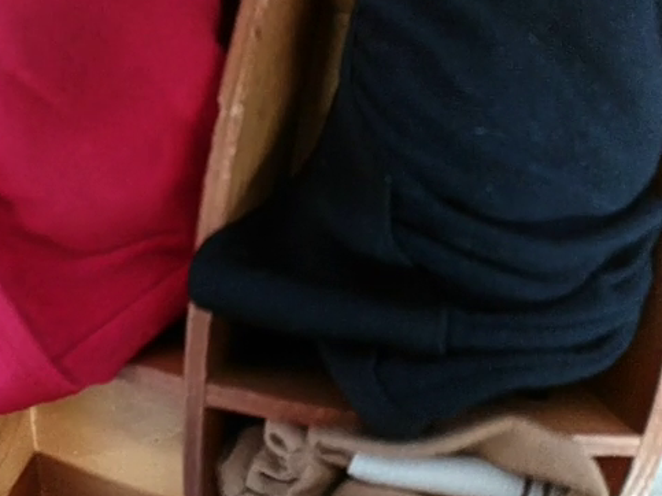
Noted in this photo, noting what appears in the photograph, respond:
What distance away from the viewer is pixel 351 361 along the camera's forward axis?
0.207 ft

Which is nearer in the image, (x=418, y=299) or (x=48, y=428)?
(x=418, y=299)

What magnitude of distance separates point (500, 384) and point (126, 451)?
0.397 feet

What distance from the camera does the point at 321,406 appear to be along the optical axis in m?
0.07

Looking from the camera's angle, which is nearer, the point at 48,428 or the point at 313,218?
the point at 313,218

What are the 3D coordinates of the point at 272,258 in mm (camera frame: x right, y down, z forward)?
(-9, 2, 69)

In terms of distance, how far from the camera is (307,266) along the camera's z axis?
0.07 meters

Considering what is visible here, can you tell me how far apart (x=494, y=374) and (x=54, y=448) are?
149 mm

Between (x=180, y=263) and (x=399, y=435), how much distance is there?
48 mm

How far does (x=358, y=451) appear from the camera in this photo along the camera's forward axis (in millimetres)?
63

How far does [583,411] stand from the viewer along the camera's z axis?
7.5cm

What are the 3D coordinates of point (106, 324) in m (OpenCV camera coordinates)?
(-0.038, 0.013, 0.072)

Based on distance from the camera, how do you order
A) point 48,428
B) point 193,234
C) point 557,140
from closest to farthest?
point 557,140 → point 193,234 → point 48,428

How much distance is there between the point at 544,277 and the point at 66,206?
72 mm

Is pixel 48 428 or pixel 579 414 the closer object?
pixel 579 414

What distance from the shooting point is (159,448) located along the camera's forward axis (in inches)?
4.96

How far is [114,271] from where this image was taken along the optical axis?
2.91 inches

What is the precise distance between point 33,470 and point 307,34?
16.7 centimetres

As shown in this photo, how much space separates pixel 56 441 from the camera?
0.13 m

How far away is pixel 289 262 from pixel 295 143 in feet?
0.16

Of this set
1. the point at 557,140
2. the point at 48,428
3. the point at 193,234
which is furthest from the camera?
the point at 48,428

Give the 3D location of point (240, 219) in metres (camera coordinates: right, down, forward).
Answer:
(-0.015, -0.005, 0.075)

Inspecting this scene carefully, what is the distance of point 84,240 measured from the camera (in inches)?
2.69
